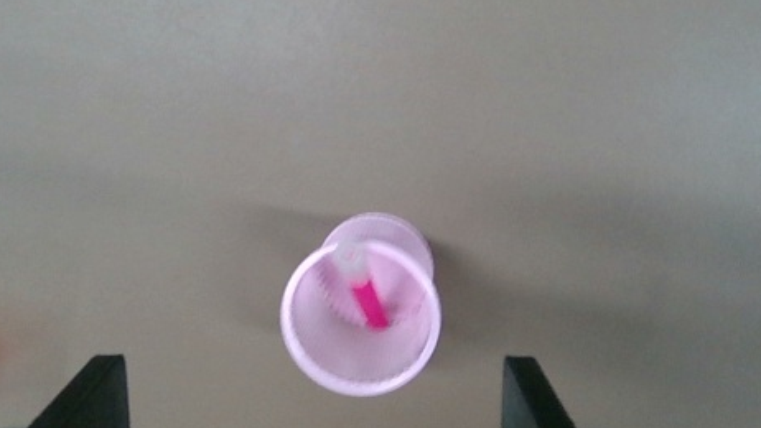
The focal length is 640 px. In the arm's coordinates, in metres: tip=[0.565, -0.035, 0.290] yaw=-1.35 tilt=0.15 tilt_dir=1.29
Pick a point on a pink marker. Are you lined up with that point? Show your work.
Pink marker: pixel (348, 255)
Where the gripper would land: (389, 245)
Offset right in the picture: about -0.016 m
Offset up in the picture: about 0.005 m
Picture right, in the arm's axes = (cos(yaw), sin(yaw)) = (cos(-1.35), sin(-1.35)) = (0.219, -0.976)
Picture up, in the arm's axes = (-sin(yaw), cos(yaw)) = (0.976, 0.219)
Move = offset right * picture right + offset up * picture up = -0.016 * (0.219, -0.976) + 0.005 * (0.976, 0.219) = (0.001, 0.017) m
Goal = tip + move = (0.565, -0.035) + (0.001, 0.017) = (0.566, -0.018) m
Distance to move = sqrt(0.001^2 + 0.017^2) = 0.017 m
Lined up (within 0.02 m)? 0.017 < 0.02, so yes
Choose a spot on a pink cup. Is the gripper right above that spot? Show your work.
Pink cup: pixel (353, 358)
Where the gripper would land: (389, 245)
Offset right in the picture: about -0.022 m
Offset up in the picture: about -0.067 m
Picture right, in the arm's axes = (cos(yaw), sin(yaw)) = (cos(-1.35), sin(-1.35)) = (0.219, -0.976)
Picture up, in the arm's axes = (-sin(yaw), cos(yaw)) = (0.976, 0.219)
Move = offset right * picture right + offset up * picture up = -0.022 * (0.219, -0.976) + (-0.067) * (0.976, 0.219) = (-0.070, 0.007) m
Goal = tip + move = (0.565, -0.035) + (-0.070, 0.007) = (0.495, -0.028) m
Distance to move = sqrt((-0.070)^2 + 0.007^2) = 0.070 m
Lined up (within 0.02 m)? 0.070 >= 0.02, so no
